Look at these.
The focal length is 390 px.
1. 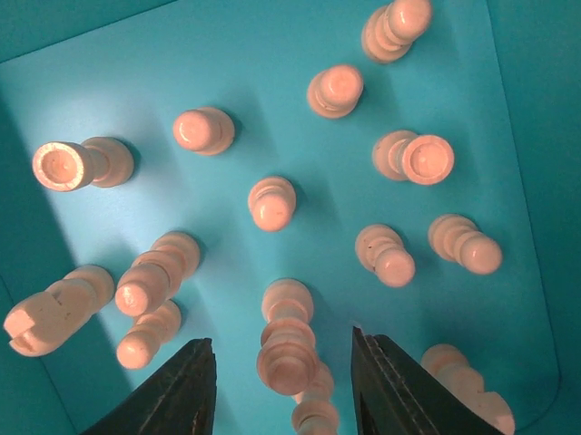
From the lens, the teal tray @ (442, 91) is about 5 in away.
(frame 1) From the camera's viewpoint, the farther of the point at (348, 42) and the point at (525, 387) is the point at (525, 387).
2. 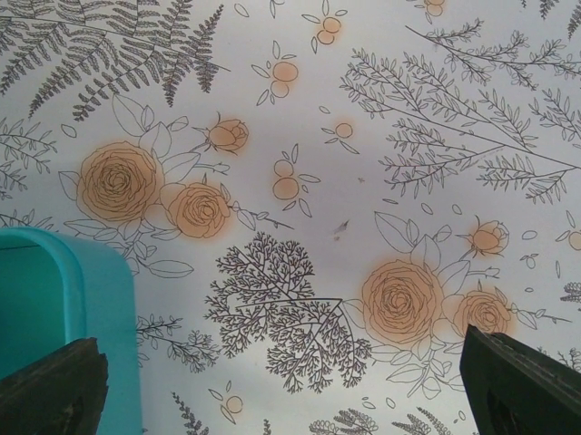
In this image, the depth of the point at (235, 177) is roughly 7 in.
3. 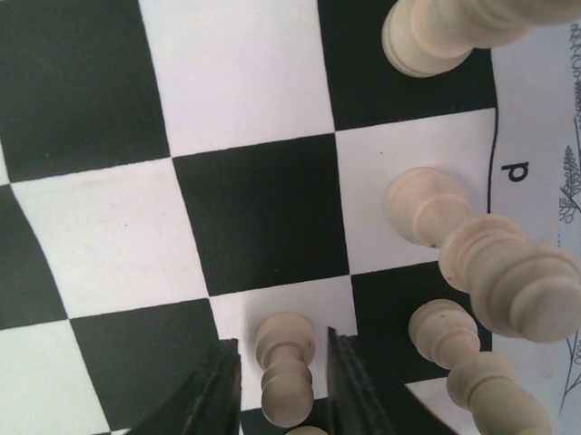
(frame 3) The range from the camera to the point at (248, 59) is 3 in.
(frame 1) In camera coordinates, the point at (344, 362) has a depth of 6 in.
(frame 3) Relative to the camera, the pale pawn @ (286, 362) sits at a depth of 4 in.
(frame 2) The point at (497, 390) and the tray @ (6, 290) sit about 8 in from each other.
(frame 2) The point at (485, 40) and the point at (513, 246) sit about 4 in from each other.
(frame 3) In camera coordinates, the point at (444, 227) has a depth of 3 in.
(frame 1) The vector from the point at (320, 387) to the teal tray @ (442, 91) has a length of 4 in.
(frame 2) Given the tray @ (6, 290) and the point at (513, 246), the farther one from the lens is the point at (513, 246).
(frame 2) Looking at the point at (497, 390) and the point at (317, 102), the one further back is the point at (317, 102).
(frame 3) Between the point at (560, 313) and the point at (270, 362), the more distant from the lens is the point at (270, 362).
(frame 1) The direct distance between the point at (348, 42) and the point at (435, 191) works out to 2 in.
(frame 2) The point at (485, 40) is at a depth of 8 in.
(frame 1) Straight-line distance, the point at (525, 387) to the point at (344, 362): 3 in.
